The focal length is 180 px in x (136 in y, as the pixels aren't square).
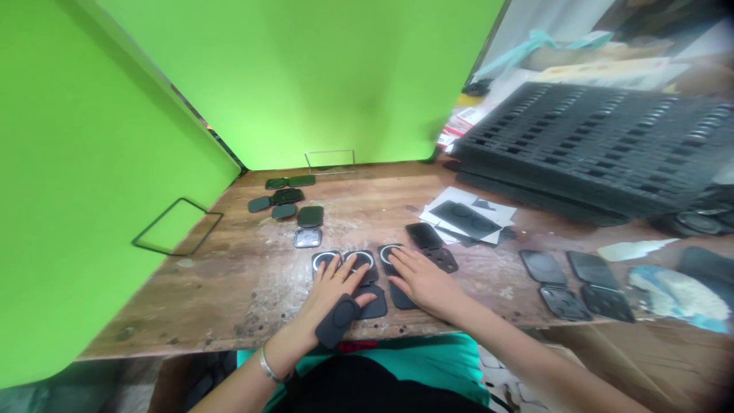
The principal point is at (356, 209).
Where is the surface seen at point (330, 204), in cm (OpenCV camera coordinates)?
(-7.0, -1.7, 49.0)

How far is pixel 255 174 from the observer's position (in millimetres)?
596

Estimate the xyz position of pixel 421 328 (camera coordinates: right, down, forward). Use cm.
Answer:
(10.3, 25.2, 29.0)

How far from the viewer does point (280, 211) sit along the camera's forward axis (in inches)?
18.61

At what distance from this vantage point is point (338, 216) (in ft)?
1.513

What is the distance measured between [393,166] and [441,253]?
390 mm

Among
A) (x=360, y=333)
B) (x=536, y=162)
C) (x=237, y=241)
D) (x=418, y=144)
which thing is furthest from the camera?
(x=418, y=144)

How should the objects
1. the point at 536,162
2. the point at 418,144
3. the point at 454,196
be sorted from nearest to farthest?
the point at 536,162 → the point at 454,196 → the point at 418,144

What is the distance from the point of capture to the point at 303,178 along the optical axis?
568 mm

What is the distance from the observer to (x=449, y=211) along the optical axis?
45.1 centimetres

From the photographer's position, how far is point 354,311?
286 mm

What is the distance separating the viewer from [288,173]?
1.933ft

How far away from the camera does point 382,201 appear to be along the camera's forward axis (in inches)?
19.29

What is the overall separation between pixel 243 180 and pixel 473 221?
66.9 centimetres

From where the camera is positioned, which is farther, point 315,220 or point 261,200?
point 261,200

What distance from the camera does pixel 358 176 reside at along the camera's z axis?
57.1 centimetres

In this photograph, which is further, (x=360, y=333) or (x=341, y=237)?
(x=341, y=237)

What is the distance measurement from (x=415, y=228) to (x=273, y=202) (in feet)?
1.243

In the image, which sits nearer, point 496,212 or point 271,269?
point 271,269

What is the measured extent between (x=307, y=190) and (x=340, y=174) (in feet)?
0.426

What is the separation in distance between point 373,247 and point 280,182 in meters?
0.381

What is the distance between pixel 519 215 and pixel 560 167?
17.6 cm

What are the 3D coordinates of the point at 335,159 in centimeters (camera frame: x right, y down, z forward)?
(-6.5, -20.9, 57.8)
